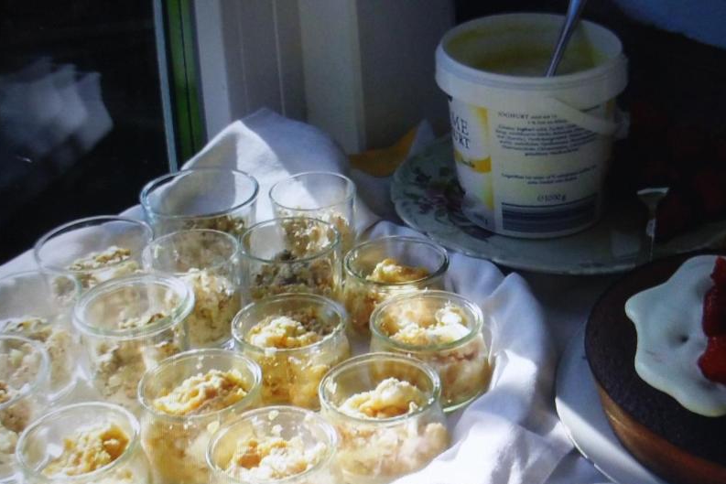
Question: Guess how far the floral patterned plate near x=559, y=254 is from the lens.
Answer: 1.003 metres

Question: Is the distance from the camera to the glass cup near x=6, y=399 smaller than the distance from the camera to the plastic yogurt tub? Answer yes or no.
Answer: yes

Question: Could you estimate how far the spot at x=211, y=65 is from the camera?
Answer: 1.158 metres

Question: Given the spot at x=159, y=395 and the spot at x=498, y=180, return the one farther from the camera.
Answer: the spot at x=498, y=180

